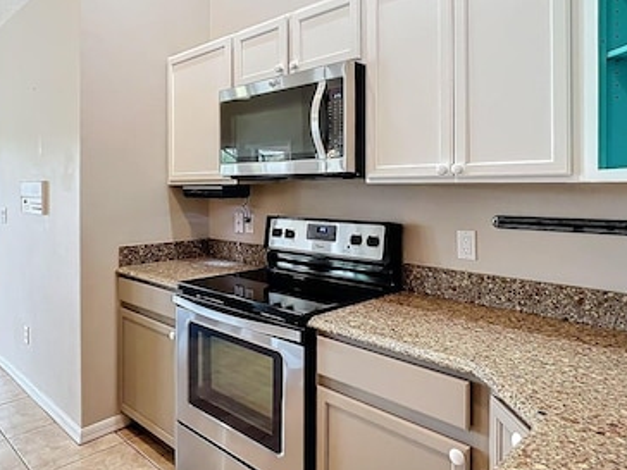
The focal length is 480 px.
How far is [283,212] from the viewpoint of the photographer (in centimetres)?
260

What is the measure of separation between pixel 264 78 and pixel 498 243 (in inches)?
49.1

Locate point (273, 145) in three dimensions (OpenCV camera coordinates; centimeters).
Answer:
(-19, -41, 212)

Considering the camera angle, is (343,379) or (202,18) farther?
(202,18)

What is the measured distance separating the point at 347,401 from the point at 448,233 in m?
0.81

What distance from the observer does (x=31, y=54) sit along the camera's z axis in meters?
2.69

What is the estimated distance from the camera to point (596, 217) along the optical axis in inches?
66.0

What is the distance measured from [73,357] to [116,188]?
93 cm

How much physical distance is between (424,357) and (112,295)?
1.81 m

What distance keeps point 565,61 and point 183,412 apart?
194cm

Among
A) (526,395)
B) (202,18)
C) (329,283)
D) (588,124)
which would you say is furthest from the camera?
(202,18)

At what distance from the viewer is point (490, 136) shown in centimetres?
160

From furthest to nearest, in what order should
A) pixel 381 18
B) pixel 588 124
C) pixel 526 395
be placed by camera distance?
pixel 381 18
pixel 588 124
pixel 526 395

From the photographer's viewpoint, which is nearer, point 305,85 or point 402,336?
point 402,336

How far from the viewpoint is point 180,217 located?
2.84 metres

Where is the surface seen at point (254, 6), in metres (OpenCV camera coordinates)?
(-0.35, -1.34, 2.65)

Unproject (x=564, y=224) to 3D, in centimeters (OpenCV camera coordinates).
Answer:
(83, -5, 172)

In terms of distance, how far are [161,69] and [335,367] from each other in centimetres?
197

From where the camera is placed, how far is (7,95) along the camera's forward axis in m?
3.04

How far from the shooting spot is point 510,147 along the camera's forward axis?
1.57 meters

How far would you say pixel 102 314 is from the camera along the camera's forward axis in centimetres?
251

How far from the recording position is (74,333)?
2473mm
